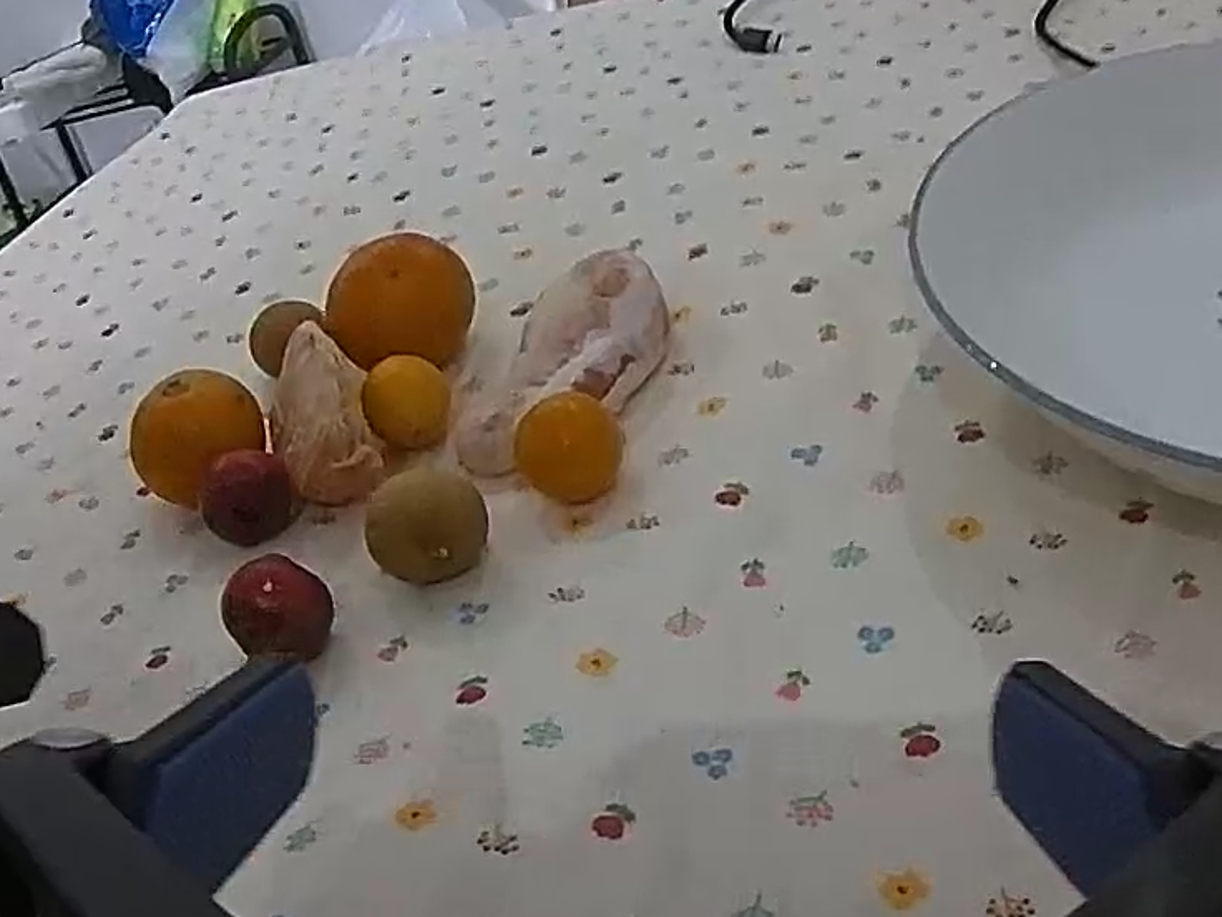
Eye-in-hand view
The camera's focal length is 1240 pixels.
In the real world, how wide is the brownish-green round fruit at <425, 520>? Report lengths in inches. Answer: 1.1 in
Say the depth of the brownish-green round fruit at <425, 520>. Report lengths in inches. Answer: 10.7 in
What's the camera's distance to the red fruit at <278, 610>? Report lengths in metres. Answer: 0.256 m
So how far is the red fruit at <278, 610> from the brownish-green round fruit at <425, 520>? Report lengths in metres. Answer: 0.039 m
